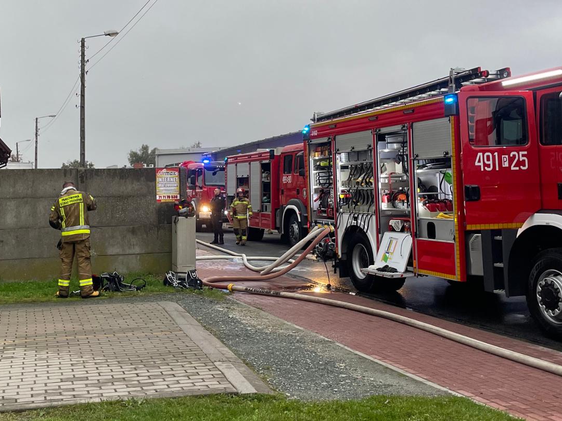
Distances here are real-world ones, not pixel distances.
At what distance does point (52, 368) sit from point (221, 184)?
18988mm

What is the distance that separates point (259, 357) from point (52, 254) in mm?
5807

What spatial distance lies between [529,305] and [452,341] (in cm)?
119

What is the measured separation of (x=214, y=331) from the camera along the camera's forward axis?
723cm

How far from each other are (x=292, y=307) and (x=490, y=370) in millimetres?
3637

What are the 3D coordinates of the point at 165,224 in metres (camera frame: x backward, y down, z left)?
(-11.37, 0.23, 1.93)

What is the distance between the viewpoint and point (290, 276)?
13.0 m

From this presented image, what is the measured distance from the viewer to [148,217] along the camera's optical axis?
11251mm

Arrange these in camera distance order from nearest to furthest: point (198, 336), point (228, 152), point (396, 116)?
1. point (198, 336)
2. point (396, 116)
3. point (228, 152)

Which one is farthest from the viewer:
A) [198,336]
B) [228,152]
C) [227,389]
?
[228,152]

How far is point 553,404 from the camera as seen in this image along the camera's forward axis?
5.16m

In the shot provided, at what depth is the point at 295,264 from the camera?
39.0ft

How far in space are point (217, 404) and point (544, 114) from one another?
528 centimetres

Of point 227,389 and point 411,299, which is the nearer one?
point 227,389

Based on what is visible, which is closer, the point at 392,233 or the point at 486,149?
the point at 486,149

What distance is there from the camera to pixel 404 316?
29.1 ft

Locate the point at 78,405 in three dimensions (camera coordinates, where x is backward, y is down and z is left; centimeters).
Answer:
(-458, 133, 138)

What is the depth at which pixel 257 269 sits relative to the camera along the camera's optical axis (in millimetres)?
12512

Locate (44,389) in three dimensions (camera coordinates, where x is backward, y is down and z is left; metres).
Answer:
(-4.93, 1.32, 1.74)

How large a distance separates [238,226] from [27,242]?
9.75 metres

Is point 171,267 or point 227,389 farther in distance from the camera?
point 171,267

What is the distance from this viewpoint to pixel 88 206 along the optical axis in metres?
9.65

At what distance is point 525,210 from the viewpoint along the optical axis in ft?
26.4
